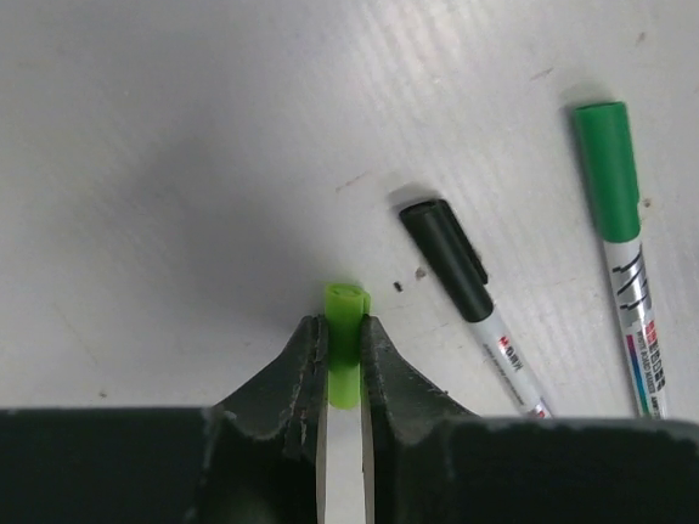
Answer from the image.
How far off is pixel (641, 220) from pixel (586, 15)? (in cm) 6.4 centimetres.
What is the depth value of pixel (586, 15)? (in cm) 12.1 centimetres.
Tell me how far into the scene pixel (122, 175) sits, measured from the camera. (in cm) 12.7 centimetres.
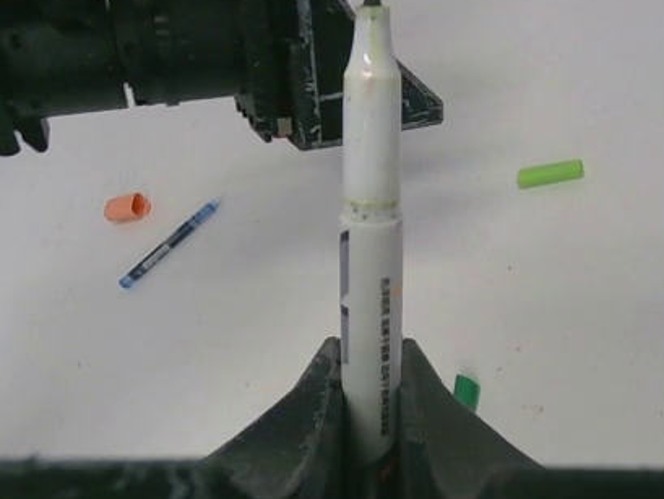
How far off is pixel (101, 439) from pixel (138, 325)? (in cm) 9.8 centimetres.
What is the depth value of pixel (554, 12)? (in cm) 48.3 centimetres.
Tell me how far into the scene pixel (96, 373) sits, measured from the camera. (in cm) 55.5 centimetres.
